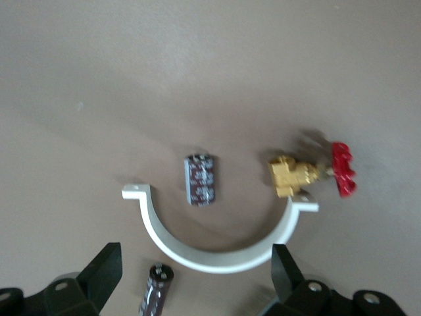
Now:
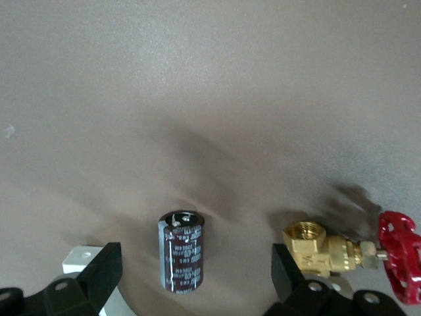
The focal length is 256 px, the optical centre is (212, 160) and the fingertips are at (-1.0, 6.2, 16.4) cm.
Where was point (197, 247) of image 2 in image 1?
[211, 174]
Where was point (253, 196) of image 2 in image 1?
[247, 141]
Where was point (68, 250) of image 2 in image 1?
[121, 187]
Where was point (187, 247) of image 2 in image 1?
[204, 173]
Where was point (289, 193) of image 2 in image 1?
[270, 138]
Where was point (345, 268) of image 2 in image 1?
[307, 182]
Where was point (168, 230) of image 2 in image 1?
[191, 163]
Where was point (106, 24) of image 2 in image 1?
[143, 29]
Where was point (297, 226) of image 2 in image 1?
[277, 159]
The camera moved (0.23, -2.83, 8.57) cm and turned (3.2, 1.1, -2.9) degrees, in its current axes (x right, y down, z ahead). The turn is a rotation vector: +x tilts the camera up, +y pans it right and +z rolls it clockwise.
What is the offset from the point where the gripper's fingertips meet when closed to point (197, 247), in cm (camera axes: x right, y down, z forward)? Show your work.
Same point in image 1: (211, 174)
Lens distortion: small
Without the rotation = (211, 174) rotated by (-3.2, -1.1, 2.9) degrees = (205, 188)
Shift in y = 188 - 247 = -59 px
Pixels from centre = 188 - 160 = 28 px
Depth = (focal length * move down - pixels from centre * move ahead) / shift = (256 * (-2.83) - 28 * 8.57) / (-59) = (-724.48 - 239.96) / (-59) = -964.44 / (-59) = 16.3 cm
Right of the camera = (x - centre x) * depth / focal length = (197 - 212) * 16.3 / 256 = -1.0 cm
Down from the camera = (y - centre y) * depth / focal length = (247 - 160) * 16.3 / 256 = 5.5 cm
Offset = (right, down, depth) - fingertips = (-1.0, 5.5, 16.3) - (-1.0, 6.2, 16.4) = (0.0, -0.7, -0.1) cm
Would closing now pinch that exact spot? yes
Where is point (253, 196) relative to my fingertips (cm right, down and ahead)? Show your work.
Same point in image 1: (247, 141)
Lens distortion: small
Without the rotation = (247, 141) rotated by (-3.2, -1.1, 2.9) degrees = (242, 157)
Shift in y = 157 - 196 = -39 px
Pixels from centre = 157 - 160 = -3 px
Depth = (focal length * move down - pixels from centre * move ahead) / shift = (256 * (-2.83) - (-3) * 8.57) / (-39) = (-724.48 - (-25.71)) / (-39) = -698.77 / (-39) = 17.9 cm
Right of the camera = (x - centre x) * depth / focal length = (253 - 212) * 17.9 / 256 = 2.9 cm
Down from the camera = (y - centre y) * depth / focal length = (196 - 160) * 17.9 / 256 = 2.5 cm
Offset = (right, down, depth) - fingertips = (2.9, 2.5, 17.9) - (-1.0, 6.2, 16.4) = (3.9, -3.7, 1.5) cm
Would closing now pinch that exact spot? no
